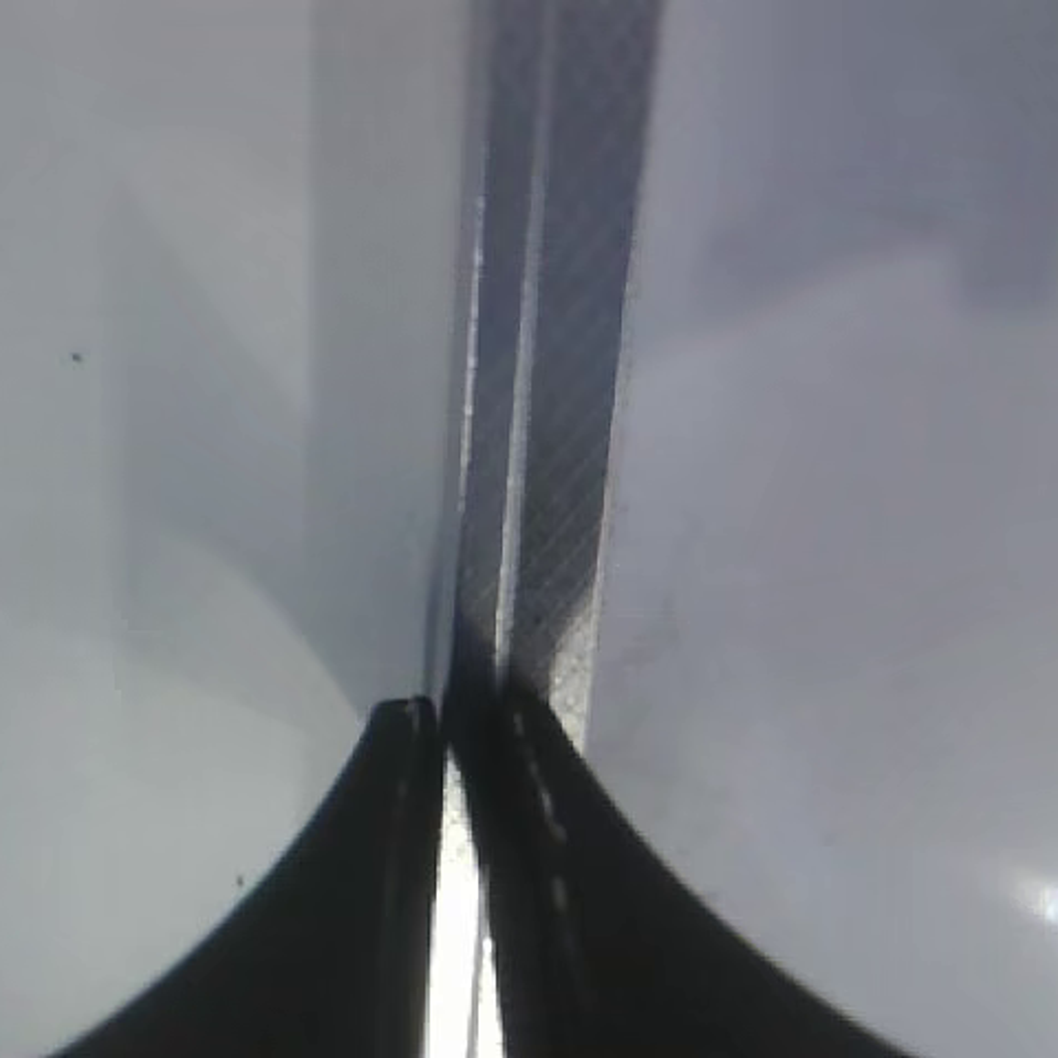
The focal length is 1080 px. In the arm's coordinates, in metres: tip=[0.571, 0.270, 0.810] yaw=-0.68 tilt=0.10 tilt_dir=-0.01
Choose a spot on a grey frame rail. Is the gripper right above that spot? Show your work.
Grey frame rail: at (560, 329)
Where the gripper would land: (456, 738)
Offset right in the picture ≈ 0.011 m
Offset up in the picture ≈ 0.050 m
Picture right, in the arm's axes = (cos(yaw), sin(yaw)) = (cos(-0.68), sin(-0.68)) = (0.778, -0.629)
Picture up, in the arm's axes = (-sin(yaw), cos(yaw)) = (0.629, 0.778)
Move = offset right · picture right + offset up · picture up = 0.011 · (0.778, -0.629) + 0.050 · (0.629, 0.778) = (0.040, 0.032) m
New position = tip + move = (0.571, 0.270) + (0.040, 0.032) = (0.611, 0.302) m
Distance to move = √(0.040² + 0.032²) = 0.051 m
Lined up (within 0.02 m)? 0.051 ≥ 0.02, so no
